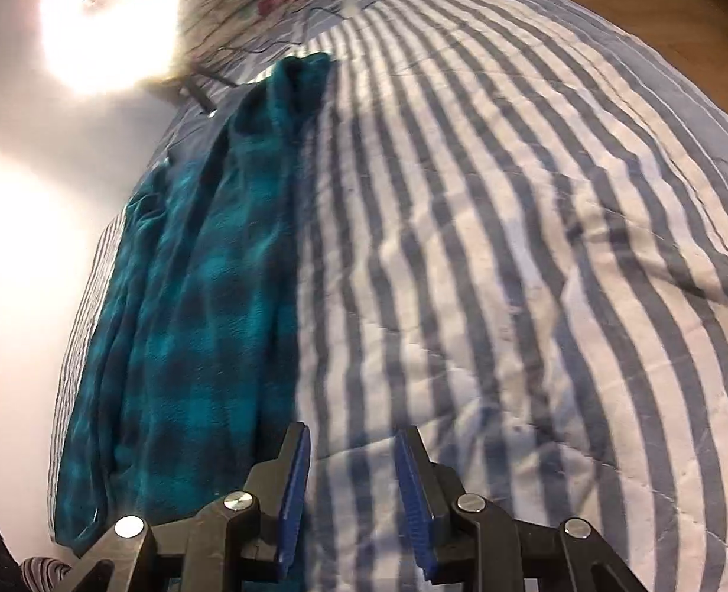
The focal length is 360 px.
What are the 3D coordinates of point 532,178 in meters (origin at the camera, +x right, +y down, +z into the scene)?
(0.091, -0.065, 0.176)

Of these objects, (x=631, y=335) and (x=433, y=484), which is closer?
(x=433, y=484)

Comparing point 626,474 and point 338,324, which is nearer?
point 626,474

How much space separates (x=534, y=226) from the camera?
0.164 m

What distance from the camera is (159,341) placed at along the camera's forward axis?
29.7 centimetres

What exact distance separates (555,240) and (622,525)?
0.127m

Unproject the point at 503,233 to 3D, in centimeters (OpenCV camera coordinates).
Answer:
(7.0, -3.2, 17.3)

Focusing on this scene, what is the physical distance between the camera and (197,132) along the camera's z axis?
529 mm

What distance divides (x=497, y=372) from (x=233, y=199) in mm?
270

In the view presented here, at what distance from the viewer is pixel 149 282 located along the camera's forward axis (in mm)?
369

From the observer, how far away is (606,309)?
12.9 cm

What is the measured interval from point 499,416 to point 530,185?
120mm

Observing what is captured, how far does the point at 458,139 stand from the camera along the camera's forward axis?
21.9 centimetres

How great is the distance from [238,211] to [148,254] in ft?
0.600

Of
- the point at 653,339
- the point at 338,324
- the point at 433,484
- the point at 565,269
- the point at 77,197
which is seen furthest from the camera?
the point at 77,197

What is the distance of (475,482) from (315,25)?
81.7 cm

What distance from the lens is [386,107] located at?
10.83 inches

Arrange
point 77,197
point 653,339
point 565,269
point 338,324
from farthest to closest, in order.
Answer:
1. point 77,197
2. point 338,324
3. point 565,269
4. point 653,339

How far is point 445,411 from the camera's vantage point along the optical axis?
152mm

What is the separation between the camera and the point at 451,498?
7.4 centimetres

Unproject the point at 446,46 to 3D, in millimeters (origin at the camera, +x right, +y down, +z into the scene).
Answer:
(82, -242, 285)

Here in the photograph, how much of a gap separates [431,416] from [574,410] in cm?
6.4

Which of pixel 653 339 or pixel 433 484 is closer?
pixel 433 484
